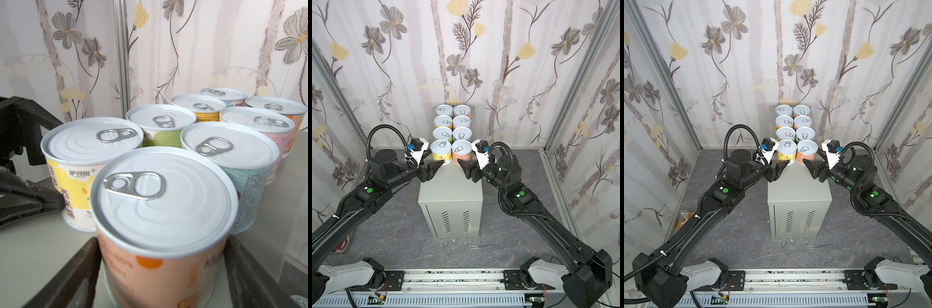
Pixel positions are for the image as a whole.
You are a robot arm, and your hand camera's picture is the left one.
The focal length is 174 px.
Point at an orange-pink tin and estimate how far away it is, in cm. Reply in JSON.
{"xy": [162, 203], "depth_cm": 7.7}
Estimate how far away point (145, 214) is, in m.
0.07
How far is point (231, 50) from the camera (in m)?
0.47
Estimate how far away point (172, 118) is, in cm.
18.5
